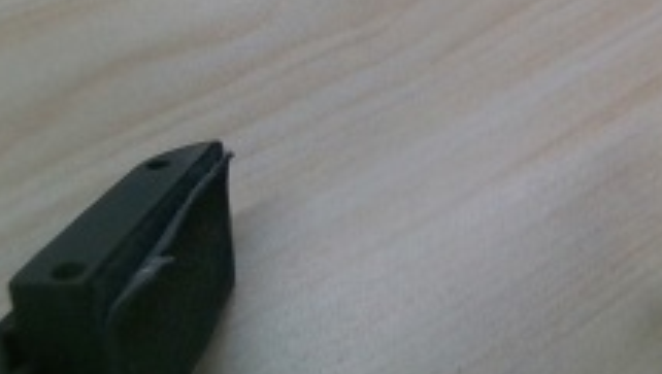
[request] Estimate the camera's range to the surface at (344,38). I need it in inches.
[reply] About 5.2 in from the camera.
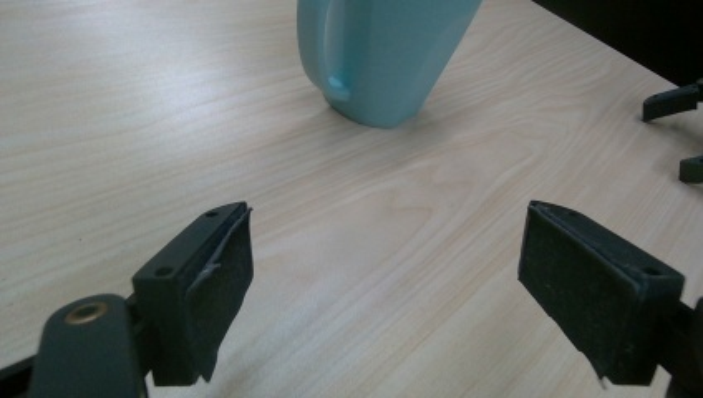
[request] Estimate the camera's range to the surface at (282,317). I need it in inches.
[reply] About 5.8 in from the camera.
